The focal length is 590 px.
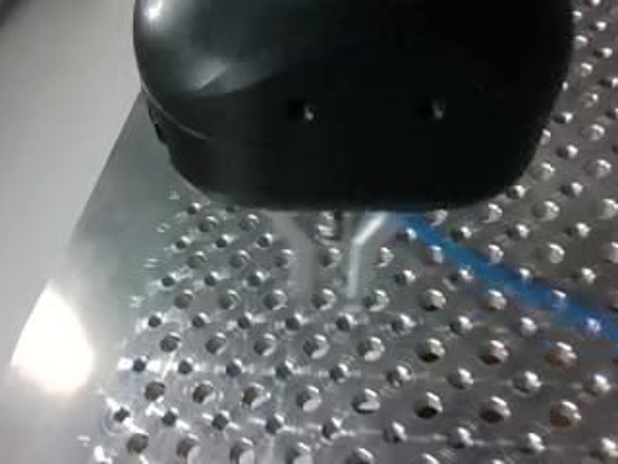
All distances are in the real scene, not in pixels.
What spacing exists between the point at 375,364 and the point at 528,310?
0.181 feet

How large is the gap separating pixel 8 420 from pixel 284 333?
0.382ft

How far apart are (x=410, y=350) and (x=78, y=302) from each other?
0.147 metres

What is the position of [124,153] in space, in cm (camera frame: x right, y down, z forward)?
(-9.9, -4.2, 31.4)

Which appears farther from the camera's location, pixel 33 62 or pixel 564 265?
pixel 33 62

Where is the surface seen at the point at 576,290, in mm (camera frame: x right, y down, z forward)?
(91, 20, 204)

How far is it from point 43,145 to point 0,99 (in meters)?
0.321

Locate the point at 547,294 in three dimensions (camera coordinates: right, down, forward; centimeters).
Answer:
(8.2, 2.2, 20.5)

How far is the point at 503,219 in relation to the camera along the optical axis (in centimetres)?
22.9

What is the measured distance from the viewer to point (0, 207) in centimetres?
143.3

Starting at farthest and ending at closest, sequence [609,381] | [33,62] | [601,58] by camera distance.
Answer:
1. [33,62]
2. [601,58]
3. [609,381]

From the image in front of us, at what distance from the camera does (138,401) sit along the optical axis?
0.219 m

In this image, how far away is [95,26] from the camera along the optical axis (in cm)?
183.0

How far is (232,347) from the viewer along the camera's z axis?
0.223m

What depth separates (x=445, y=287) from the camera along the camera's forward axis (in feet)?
0.712

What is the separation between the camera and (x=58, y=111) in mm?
1605

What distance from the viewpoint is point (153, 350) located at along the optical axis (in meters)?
0.231

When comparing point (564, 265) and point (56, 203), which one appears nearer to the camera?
point (564, 265)

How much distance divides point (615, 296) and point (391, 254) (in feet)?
0.254

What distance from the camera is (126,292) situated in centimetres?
25.3

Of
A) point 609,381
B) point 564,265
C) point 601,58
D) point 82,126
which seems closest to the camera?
point 609,381

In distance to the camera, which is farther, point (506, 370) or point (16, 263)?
point (16, 263)

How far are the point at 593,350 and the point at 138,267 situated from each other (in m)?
0.183
